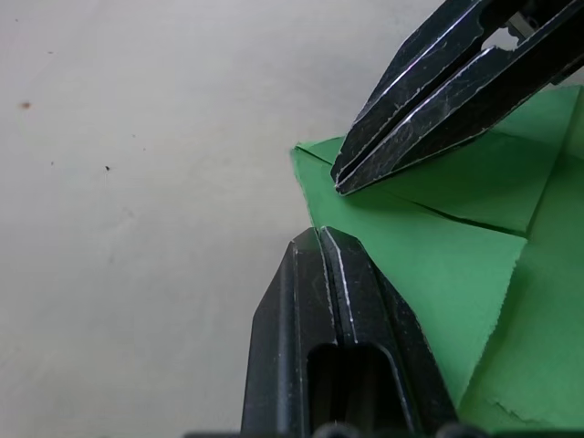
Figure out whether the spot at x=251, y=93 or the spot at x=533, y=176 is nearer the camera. The spot at x=533, y=176.
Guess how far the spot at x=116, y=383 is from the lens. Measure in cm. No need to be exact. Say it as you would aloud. Eight centimetres.
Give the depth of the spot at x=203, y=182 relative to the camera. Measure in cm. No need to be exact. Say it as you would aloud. Eleven centimetres.
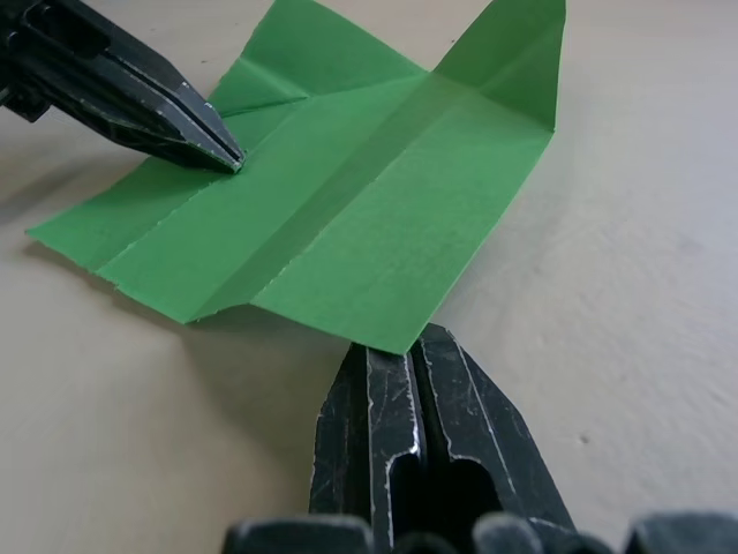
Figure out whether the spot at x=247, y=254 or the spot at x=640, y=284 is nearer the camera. The spot at x=640, y=284.
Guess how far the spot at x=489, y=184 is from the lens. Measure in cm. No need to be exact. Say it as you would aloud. Twelve centimetres.
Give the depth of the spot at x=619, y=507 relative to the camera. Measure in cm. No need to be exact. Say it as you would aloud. Eight centimetres.
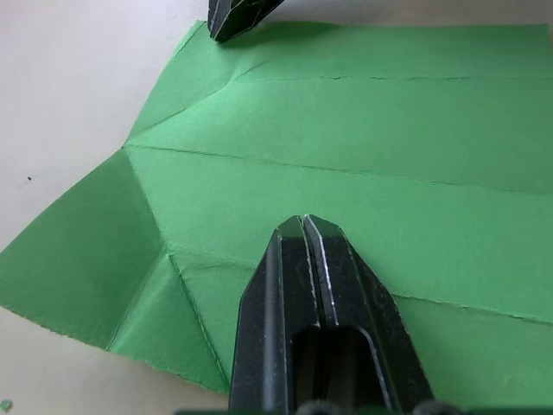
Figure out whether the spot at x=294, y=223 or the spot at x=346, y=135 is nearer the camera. The spot at x=294, y=223.
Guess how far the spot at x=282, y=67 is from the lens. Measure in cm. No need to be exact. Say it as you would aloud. Fourteen centimetres.
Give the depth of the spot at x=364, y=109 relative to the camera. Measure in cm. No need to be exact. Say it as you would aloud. Twelve centimetres.
